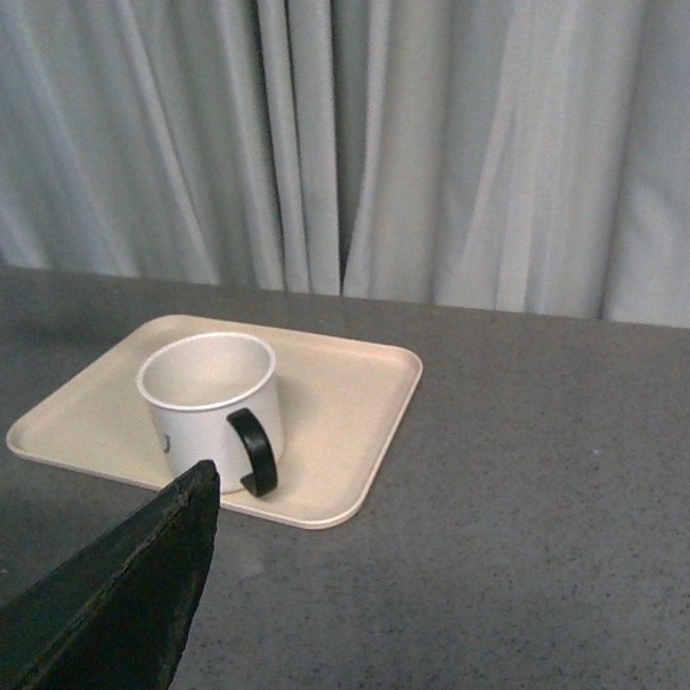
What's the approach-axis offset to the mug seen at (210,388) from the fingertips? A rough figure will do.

Roughly 12in

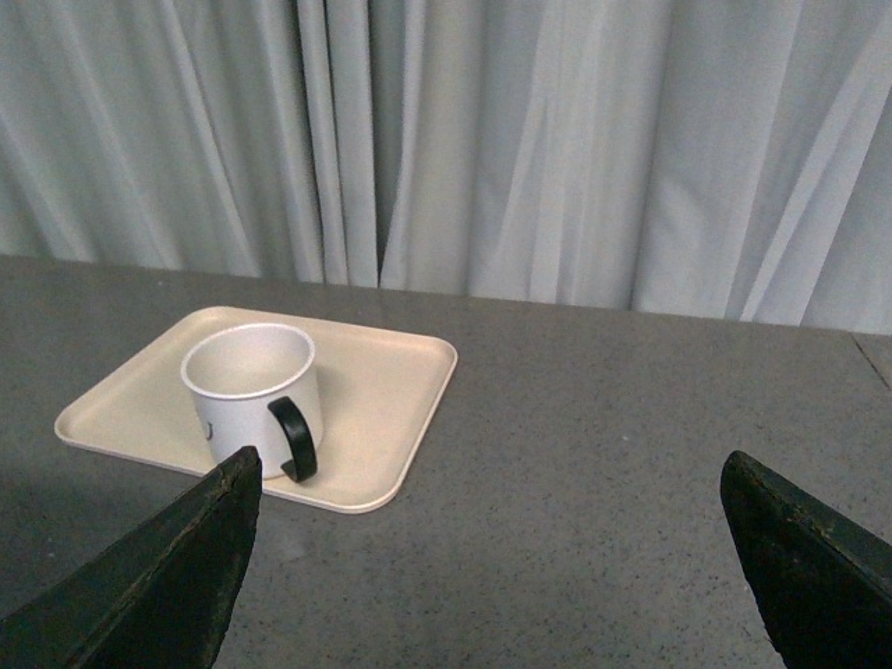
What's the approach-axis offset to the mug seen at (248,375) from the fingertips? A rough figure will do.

Roughly 12in

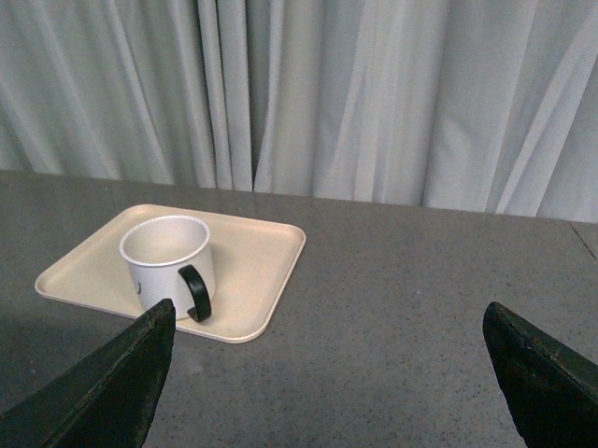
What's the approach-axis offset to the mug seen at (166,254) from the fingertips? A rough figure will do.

Roughly 12in

